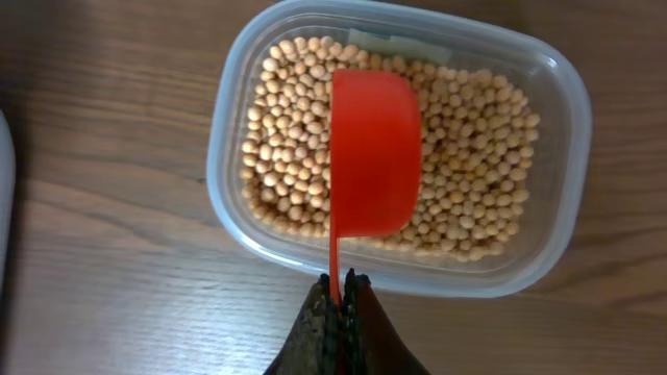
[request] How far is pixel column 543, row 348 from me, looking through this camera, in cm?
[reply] 22 cm or so.
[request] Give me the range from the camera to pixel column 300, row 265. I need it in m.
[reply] 0.15 m from the camera.
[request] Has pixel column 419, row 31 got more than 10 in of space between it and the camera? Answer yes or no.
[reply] No.
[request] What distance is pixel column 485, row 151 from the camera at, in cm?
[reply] 17 cm from the camera.
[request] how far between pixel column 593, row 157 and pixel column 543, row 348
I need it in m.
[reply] Just about 0.13 m.
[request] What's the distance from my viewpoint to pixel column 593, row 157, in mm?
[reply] 219 mm from the camera.
